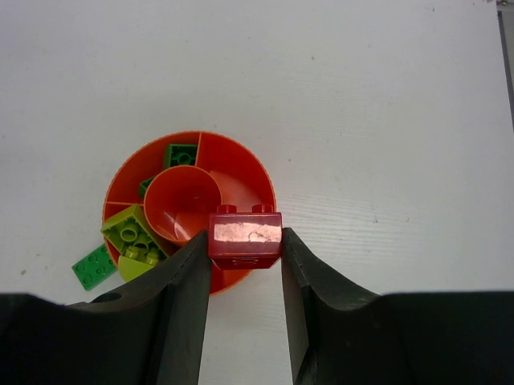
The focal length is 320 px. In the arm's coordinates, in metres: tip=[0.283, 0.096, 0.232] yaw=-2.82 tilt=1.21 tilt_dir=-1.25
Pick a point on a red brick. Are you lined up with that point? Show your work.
Red brick: at (245, 237)
Where the gripper would land if it went straight down: (247, 235)
Gap right in the image ≈ 0.000 m
Gap up in the image ≈ -0.004 m
Image right, in the arm's axes = (cos(yaw), sin(yaw)) = (cos(-2.82), sin(-2.82)) = (-0.949, -0.316)
Image up, in the arm's axes = (-sin(yaw), cos(yaw)) = (0.316, -0.949)
Move = gap right × image right + gap up × image up = 0.000 × (-0.949, -0.316) + (-0.004) × (0.316, -0.949) = (-0.001, 0.004) m
Target = tip + move = (0.283, 0.096) + (-0.001, 0.004) = (0.282, 0.100) m
Length of the move = √((-0.001)² + 0.004²) = 0.004 m
Lined up (within 0.02 m)? 0.004 < 0.02, so yes
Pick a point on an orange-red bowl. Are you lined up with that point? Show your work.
Orange-red bowl: at (241, 165)
Where the gripper would land if it went straight down: (247, 235)
Gap right in the image ≈ -0.011 m
Gap up in the image ≈ 0.100 m
Image right, in the arm's axes = (cos(yaw), sin(yaw)) = (cos(-2.82), sin(-2.82)) = (-0.949, -0.316)
Image up, in the arm's axes = (-sin(yaw), cos(yaw)) = (0.316, -0.949)
Move = gap right × image right + gap up × image up = -0.011 × (-0.949, -0.316) + 0.100 × (0.316, -0.949) = (0.042, -0.091) m
Target = tip + move = (0.283, 0.096) + (0.042, -0.091) = (0.325, 0.005) m
Length of the move = √(0.042² + (-0.091)²) = 0.100 m
Lined up (within 0.02 m)? 0.100 ≥ 0.02, so no
